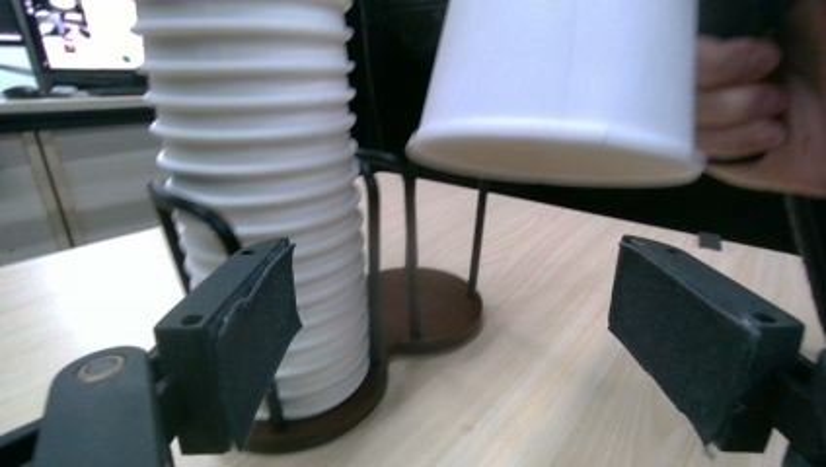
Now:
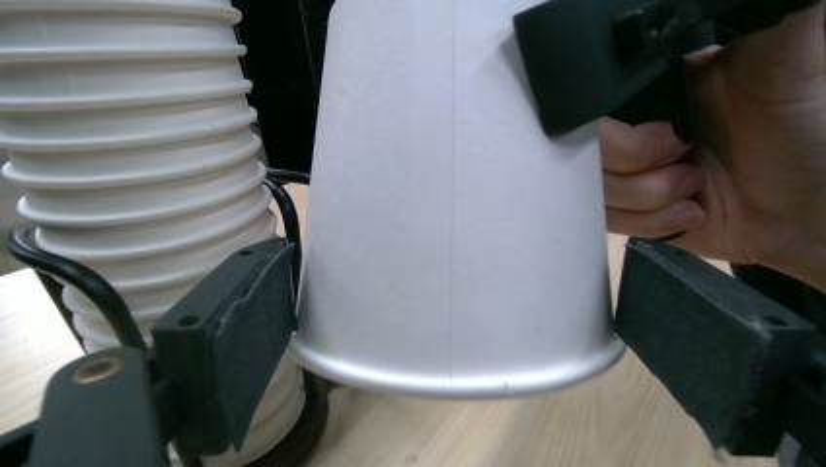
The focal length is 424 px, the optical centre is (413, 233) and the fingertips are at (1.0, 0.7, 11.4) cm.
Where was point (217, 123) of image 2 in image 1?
[326, 95]
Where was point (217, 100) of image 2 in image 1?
[328, 75]
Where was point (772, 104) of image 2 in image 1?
out of view
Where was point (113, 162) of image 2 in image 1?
[244, 121]
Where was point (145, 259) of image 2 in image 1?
[259, 210]
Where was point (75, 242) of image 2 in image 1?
[202, 190]
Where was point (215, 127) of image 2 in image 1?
[324, 98]
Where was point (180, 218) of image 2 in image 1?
[290, 176]
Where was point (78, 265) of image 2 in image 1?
[206, 209]
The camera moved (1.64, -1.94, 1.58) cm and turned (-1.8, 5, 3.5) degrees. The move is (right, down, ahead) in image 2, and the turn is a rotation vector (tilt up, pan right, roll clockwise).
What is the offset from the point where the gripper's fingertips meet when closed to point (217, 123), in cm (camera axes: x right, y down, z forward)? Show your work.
Match in image 1: (326, 95)
Lens distortion: small
Without the rotation = (326, 95) rotated by (1.8, -5, -3.5) degrees = (276, 84)
Shift in x = 276 - 217 = 59 px
Pixels from centre = 276 - 413 = -137 px
Depth = (focal length * move right - pixels from centre * move ahead) / shift = (424 * 1.64 - (-137) * 1.58) / 59 = (695.36 - (-216.46)) / 59 = 911.82 / 59 = 15.5 cm
Right of the camera = (x - centre x) * depth / focal length = (217 - 413) * 15.5 / 424 = -7.2 cm
Down from the camera = (y - centre y) * depth / focal length = (123 - 233) * 15.5 / 424 = -4.0 cm
From the fingertips = (right, down, depth) - fingertips = (-7.2, -4.0, 15.5) - (1.0, 0.7, 11.4) = (-8.2, -4.7, 4.1) cm
If I closed now, would that point be between the fingertips? no
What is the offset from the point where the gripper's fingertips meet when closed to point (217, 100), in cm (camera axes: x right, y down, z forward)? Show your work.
Match in image 1: (328, 75)
Lens distortion: small
Without the rotation = (328, 75) rotated by (1.8, -5, -3.5) degrees = (277, 63)
Shift in x = 277 - 217 = 60 px
Pixels from centre = 277 - 413 = -136 px
Depth = (focal length * move right - pixels from centre * move ahead) / shift = (424 * 1.64 - (-136) * 1.58) / 60 = (695.36 - (-214.88)) / 60 = 910.24 / 60 = 15.2 cm
Right of the camera = (x - centre x) * depth / focal length = (217 - 413) * 15.2 / 424 = -7.0 cm
Down from the camera = (y - centre y) * depth / focal length = (100 - 233) * 15.2 / 424 = -4.8 cm
From the fingertips = (right, down, depth) - fingertips = (-7.0, -4.8, 15.2) - (1.0, 0.7, 11.4) = (-8.0, -5.5, 3.8) cm
If I closed now, would that point be between the fingertips? no
